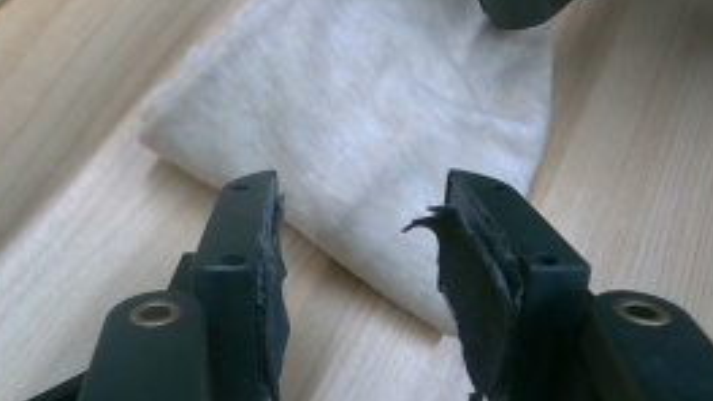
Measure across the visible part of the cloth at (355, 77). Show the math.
True size ~ 8.0 cm
Endpoints: (243, 7), (528, 186)
Size in pixels = sqrt((528 - 243)**2 + (186 - 7)**2) = 337 px
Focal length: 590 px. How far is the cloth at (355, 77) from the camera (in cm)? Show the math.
Depth = focal length * true size / size in pixels = 590 * 8.0 / 337 = 14.0 cm
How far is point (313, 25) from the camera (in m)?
0.13
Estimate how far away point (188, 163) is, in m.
0.13
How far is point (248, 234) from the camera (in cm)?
8.2
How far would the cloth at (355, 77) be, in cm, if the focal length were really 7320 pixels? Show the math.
Depth = focal length * true size / size in pixels = 7320 * 8.0 / 337 = 173.8 cm
